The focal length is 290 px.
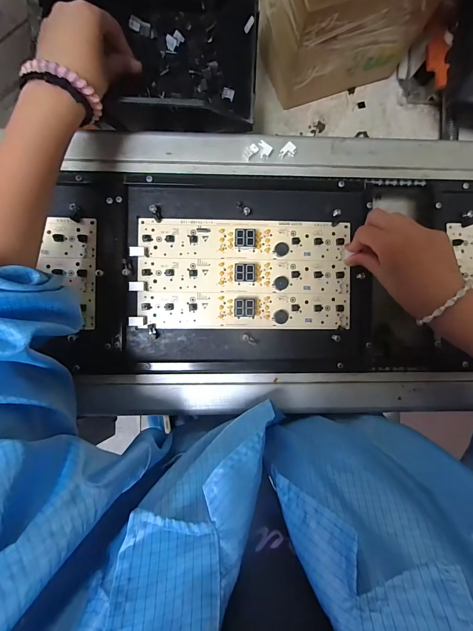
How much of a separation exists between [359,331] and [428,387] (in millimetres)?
104

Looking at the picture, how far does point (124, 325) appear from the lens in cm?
35.6

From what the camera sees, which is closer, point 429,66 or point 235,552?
point 235,552

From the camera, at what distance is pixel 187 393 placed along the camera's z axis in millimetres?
362

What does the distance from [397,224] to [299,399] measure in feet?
0.726

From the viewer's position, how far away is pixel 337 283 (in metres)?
0.360

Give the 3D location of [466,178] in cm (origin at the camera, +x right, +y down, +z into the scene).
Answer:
(28.5, -17.0, 34.6)

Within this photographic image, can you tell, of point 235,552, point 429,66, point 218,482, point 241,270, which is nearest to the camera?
point 235,552

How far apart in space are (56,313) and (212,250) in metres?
0.178

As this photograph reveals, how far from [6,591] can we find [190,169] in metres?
0.370

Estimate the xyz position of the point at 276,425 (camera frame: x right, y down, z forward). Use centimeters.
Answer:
(4.7, 12.6, 34.8)

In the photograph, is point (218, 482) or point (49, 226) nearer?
point (218, 482)

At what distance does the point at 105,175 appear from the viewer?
344 millimetres

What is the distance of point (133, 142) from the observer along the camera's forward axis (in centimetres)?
33.9

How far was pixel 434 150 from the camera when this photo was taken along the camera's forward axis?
0.337m

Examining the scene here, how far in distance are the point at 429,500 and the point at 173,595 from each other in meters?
0.204

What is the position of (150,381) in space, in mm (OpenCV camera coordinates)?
(-102, 77, 362)

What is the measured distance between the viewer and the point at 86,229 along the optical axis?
354mm

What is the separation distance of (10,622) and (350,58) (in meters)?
0.602

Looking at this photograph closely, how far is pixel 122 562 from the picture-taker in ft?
0.607

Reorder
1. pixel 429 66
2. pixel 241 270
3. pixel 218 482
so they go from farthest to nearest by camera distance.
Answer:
pixel 429 66
pixel 241 270
pixel 218 482

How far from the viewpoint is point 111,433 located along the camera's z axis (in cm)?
39.9
